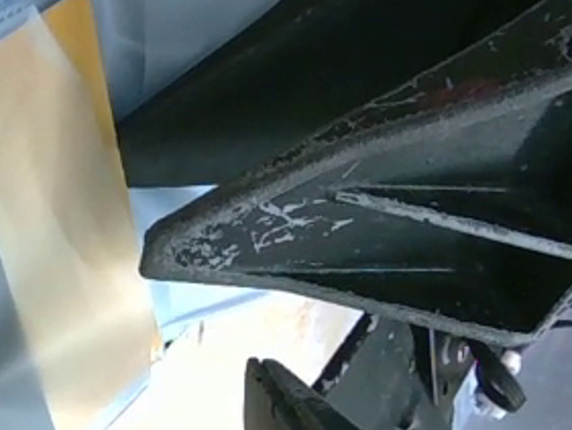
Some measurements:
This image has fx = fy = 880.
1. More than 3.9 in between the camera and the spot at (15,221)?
yes
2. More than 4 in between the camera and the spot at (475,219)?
yes
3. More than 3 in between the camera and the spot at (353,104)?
yes
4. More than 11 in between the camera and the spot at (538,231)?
no
